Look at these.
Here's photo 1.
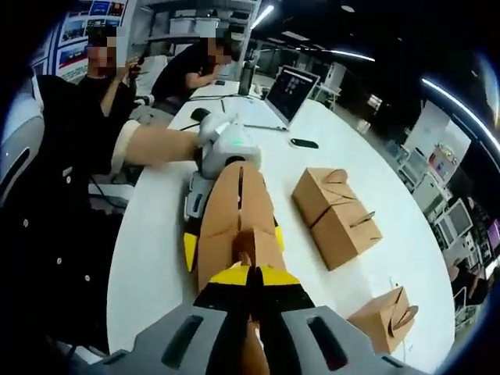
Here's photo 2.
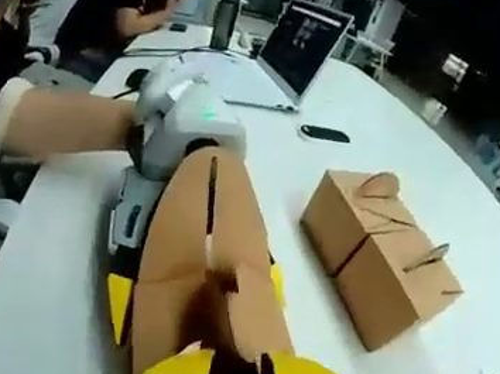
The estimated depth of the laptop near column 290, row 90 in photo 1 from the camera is 626mm.
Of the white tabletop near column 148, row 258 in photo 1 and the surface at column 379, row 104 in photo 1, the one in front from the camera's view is the white tabletop near column 148, row 258 in photo 1.
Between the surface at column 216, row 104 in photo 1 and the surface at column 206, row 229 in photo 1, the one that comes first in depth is the surface at column 206, row 229 in photo 1.
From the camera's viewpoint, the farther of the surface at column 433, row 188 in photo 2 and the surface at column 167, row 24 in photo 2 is the surface at column 167, row 24 in photo 2.
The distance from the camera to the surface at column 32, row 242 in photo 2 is 250mm.
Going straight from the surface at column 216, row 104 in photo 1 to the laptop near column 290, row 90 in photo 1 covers 354mm.
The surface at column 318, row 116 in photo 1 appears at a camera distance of 988mm.
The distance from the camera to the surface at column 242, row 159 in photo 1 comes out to 190mm.
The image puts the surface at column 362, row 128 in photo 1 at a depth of 4089mm.
